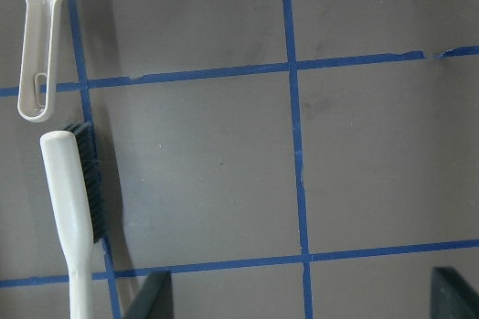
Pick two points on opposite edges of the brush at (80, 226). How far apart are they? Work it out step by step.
Actual size ≈ 19.1 cm
Edges: (65, 129), (92, 296)
Size in the image = √((92 - 65)² + (296 - 129)²) = 169 px
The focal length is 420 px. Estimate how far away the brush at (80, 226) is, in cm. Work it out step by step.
Depth = focal length · actual size / size in the image = 420 · 19.1 / 169 = 47.5 cm
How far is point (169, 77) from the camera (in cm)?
49.3
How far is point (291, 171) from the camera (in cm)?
51.2
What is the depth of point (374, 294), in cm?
53.9
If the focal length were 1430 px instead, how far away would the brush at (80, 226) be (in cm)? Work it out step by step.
Depth = focal length · actual size / size in the image = 1430 · 19.1 / 169 = 161.6 cm
